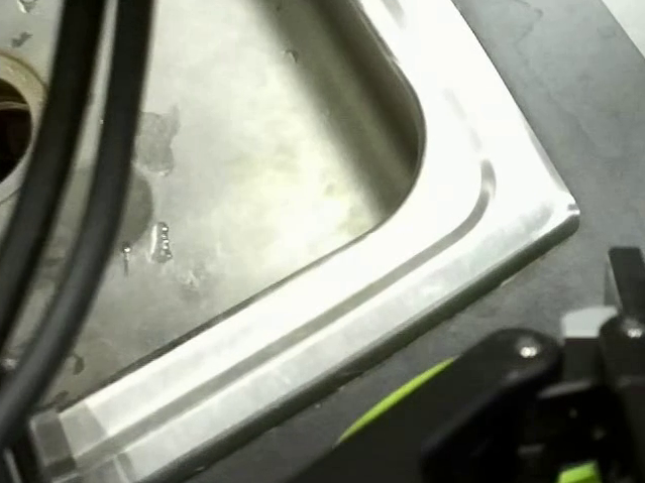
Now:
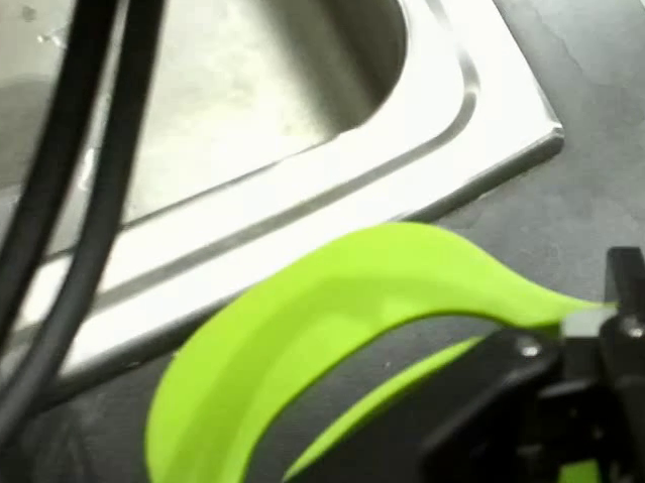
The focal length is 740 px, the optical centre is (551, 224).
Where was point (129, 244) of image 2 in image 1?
[187, 357]
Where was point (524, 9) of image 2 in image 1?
[535, 86]
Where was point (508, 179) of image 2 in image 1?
[528, 264]
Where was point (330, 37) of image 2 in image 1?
[362, 100]
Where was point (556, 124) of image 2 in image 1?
[571, 203]
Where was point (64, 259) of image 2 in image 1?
[133, 374]
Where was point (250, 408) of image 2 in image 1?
out of view
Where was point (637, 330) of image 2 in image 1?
on the gripper
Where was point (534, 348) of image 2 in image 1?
on the gripper
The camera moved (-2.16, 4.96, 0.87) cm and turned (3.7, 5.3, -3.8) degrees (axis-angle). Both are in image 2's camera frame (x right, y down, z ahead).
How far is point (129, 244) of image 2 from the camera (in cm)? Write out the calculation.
Match in image 1: (187, 357)
Lens distortion: small
Corrected for the turn = (187, 357) rotated by (-3.7, -5.3, 3.8) degrees = (82, 387)
Shift in y = 387 − 244 = 143 px
Pixels from centre = 387 − 224 = 163 px
Depth = (focal length × move down − pixels from centre × move ahead) / shift = (740 × 4.96 − 163 × 0.87) / 143 = (3670.4 − 141.81) / 143 = 3528.59 / 143 = 24.7 cm
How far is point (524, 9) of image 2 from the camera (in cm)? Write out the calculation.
Match in image 1: (535, 86)
Lens distortion: small
Corrected for the turn = (535, 86) rotated by (-3.7, -5.3, 3.8) degrees = (474, 131)
Shift in y = 131 − 9 = 122 px
Pixels from centre = 131 − 224 = -93 px
Depth = (focal length × move down − pixels from centre × move ahead) / shift = (740 × 4.96 − (-93) × 0.87) / 122 = (3670.4 − (-80.91)) / 122 = 3751.31 / 122 = 30.7 cm
